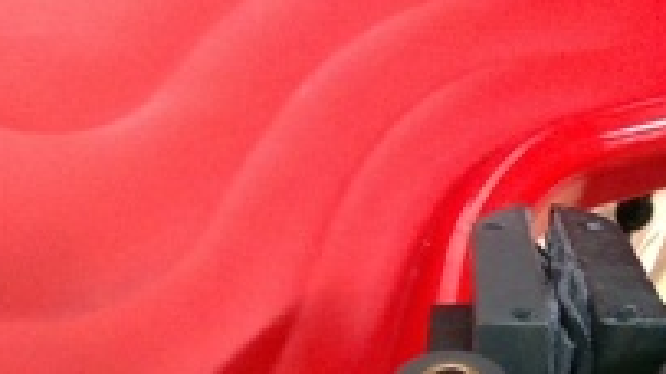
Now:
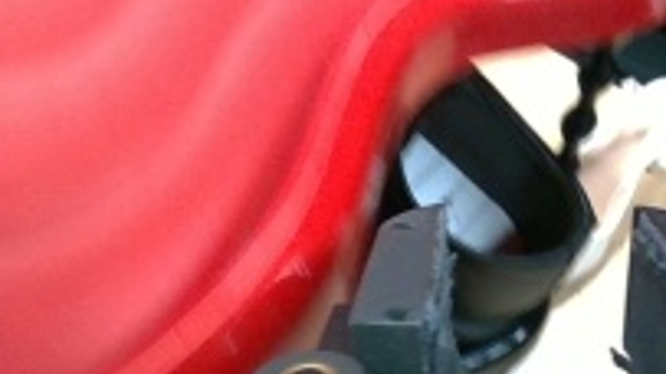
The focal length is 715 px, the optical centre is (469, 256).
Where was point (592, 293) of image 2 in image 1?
hidden
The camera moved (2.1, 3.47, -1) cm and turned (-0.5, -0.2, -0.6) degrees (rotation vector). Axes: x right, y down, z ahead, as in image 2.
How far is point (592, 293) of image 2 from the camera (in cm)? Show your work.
In image 1: hidden, so can't triangulate
Depth ≈ 51.1 cm
